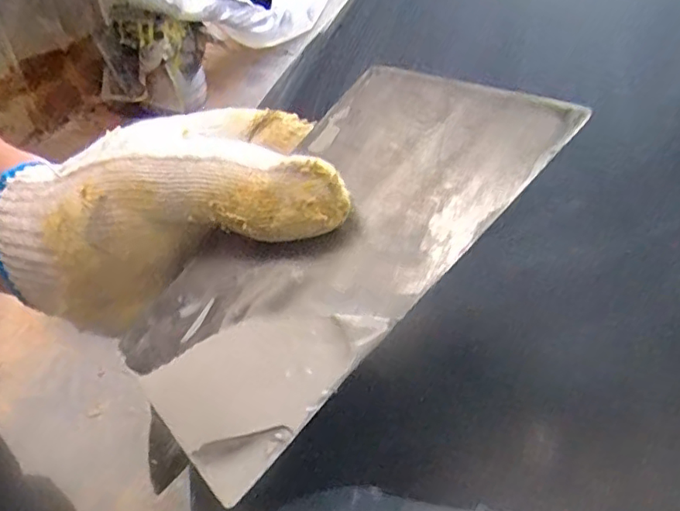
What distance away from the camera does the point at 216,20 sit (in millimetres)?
2715

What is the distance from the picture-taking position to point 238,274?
0.185 metres

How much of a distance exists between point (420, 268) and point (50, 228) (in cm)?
12.9

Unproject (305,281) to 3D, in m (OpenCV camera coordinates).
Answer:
(-0.010, 0.008, 0.171)

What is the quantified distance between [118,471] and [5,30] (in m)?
1.846

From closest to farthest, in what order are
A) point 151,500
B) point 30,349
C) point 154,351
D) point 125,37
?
point 154,351, point 151,500, point 30,349, point 125,37

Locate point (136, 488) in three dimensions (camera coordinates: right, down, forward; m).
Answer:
(-0.489, 0.557, 1.328)

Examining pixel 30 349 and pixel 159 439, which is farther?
pixel 30 349

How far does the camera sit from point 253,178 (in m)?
0.172

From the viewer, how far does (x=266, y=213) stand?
170 millimetres

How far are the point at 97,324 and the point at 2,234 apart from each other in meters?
0.050

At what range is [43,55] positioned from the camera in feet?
7.867

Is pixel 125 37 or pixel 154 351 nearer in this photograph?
pixel 154 351

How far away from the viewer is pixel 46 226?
0.660 ft

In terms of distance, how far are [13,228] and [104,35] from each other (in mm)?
2662

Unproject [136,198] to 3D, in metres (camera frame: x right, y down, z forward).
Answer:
(-0.064, -0.018, 0.181)

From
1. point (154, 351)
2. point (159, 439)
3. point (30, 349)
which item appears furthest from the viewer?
point (30, 349)

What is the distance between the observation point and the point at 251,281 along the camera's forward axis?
181mm

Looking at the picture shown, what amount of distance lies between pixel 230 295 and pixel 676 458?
0.776 metres

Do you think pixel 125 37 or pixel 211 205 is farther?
pixel 125 37

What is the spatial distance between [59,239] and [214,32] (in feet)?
9.008

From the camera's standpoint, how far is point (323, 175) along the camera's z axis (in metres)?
0.162

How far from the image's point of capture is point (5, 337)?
4.922 ft
